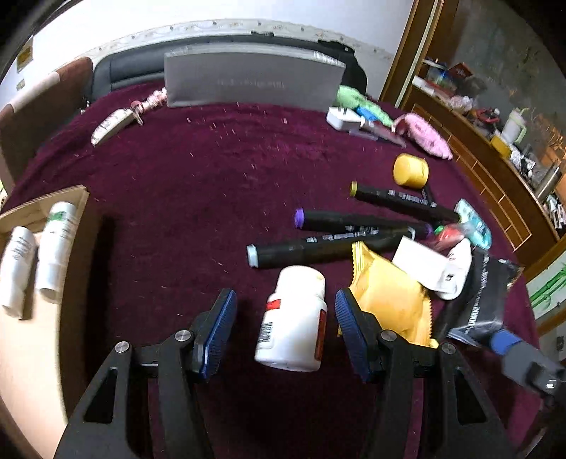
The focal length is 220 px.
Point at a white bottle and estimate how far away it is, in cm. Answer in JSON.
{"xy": [292, 333], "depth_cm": 9.6}
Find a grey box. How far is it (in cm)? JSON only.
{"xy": [203, 73], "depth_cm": 23.9}
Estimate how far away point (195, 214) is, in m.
0.165
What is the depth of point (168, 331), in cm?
11.1
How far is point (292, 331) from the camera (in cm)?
9.7
